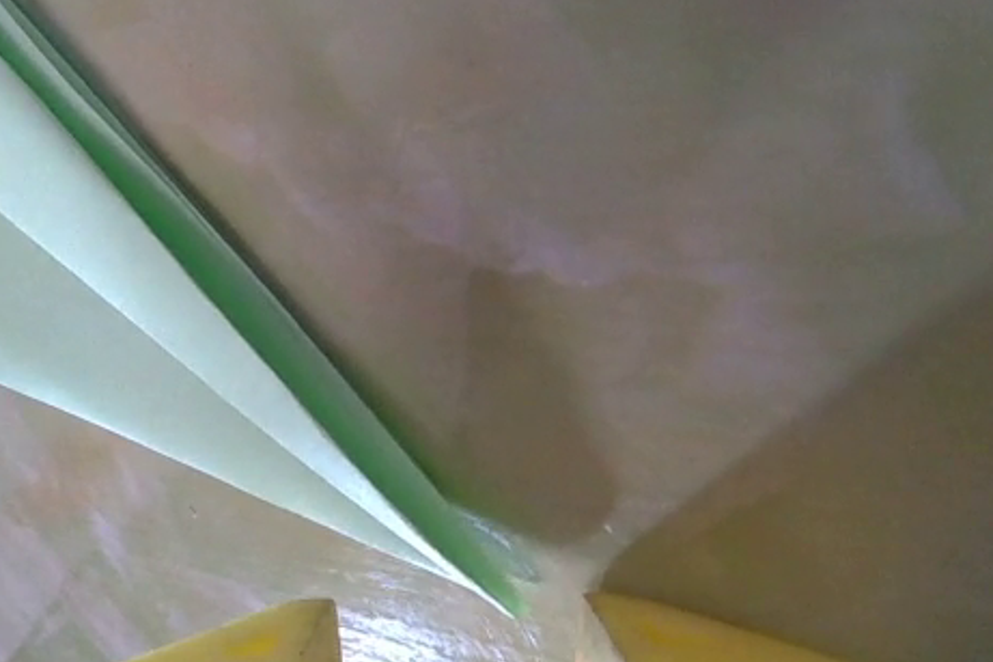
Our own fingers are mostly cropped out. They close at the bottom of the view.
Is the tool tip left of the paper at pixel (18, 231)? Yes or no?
no
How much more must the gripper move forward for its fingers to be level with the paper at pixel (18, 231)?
53 millimeters
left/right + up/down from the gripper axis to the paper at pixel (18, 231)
68 millimeters left / 28 millimeters up
